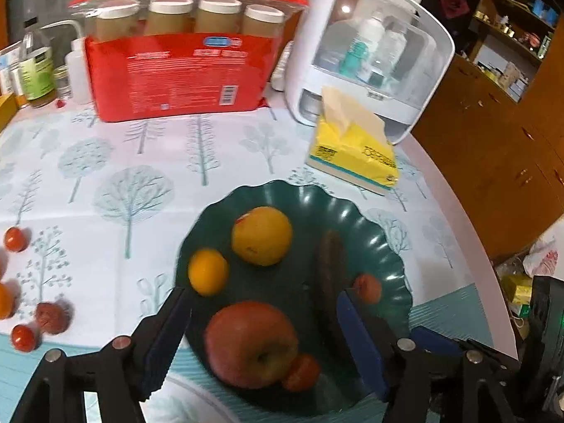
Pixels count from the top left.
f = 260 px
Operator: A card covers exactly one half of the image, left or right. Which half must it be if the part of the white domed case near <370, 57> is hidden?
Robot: right
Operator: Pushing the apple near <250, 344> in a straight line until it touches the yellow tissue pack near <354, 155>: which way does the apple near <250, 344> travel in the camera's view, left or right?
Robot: right
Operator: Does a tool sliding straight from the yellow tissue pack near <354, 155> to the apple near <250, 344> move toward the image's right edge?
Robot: no
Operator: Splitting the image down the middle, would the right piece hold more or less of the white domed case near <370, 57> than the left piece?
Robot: more
